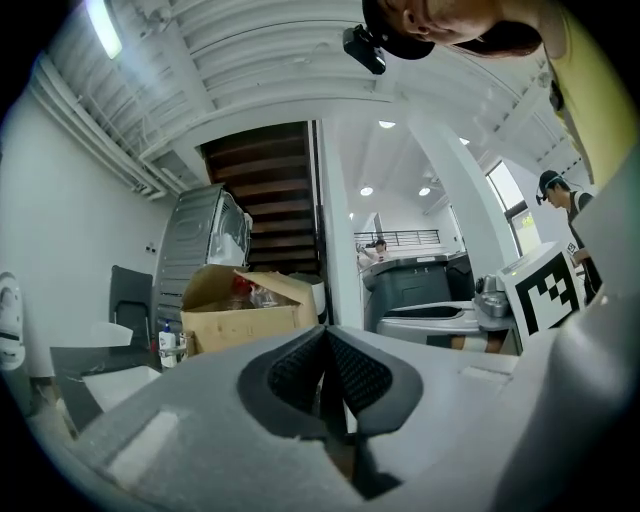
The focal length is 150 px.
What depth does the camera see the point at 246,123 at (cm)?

105 cm

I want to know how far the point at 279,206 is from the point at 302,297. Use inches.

63 in

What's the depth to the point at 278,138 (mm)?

1332 mm

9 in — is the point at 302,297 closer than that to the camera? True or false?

false

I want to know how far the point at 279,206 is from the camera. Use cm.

185 cm

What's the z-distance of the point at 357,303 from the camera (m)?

0.68 m

